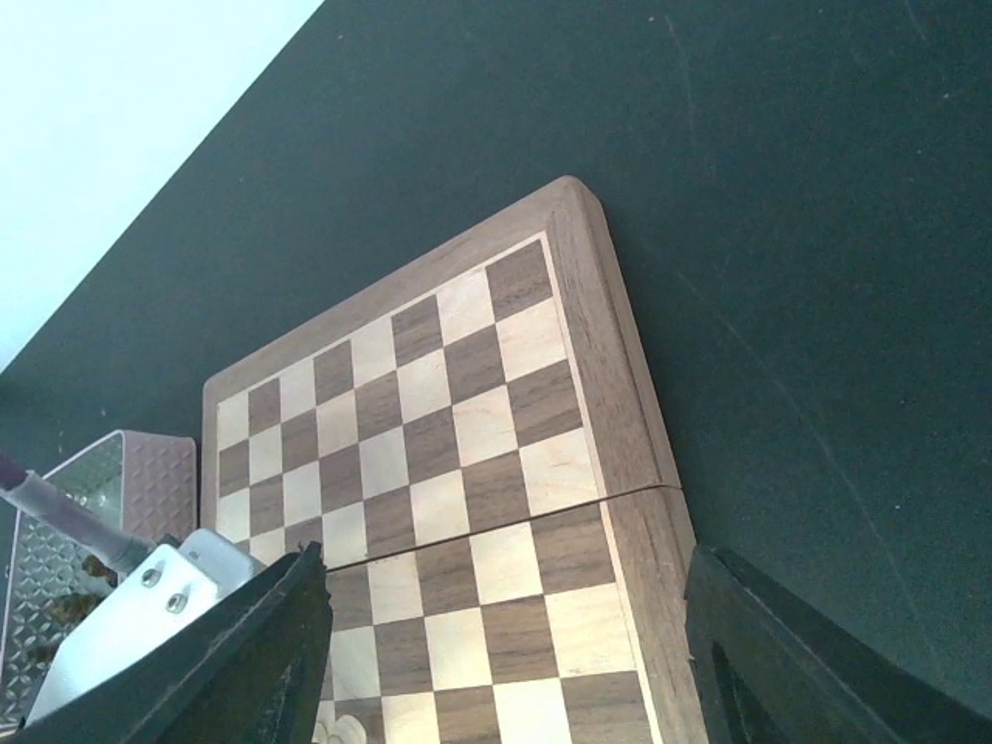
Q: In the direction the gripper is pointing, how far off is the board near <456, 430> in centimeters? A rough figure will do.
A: 16 centimetres
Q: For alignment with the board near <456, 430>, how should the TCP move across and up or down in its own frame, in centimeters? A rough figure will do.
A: 2 centimetres left, 7 centimetres down
